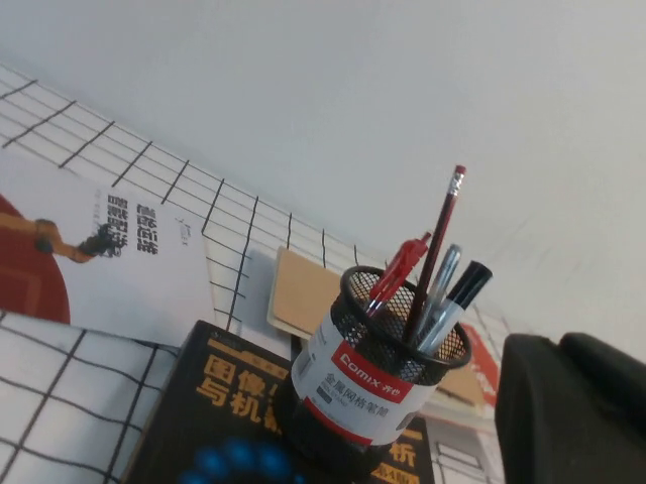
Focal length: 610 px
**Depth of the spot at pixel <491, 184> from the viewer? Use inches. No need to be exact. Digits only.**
30

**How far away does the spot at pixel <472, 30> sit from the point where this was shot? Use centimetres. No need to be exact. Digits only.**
70

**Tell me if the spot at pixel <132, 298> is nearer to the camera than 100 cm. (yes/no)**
yes

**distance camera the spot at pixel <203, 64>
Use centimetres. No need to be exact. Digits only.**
73

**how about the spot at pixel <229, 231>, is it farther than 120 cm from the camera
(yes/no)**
no

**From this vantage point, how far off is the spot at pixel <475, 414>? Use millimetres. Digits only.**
540

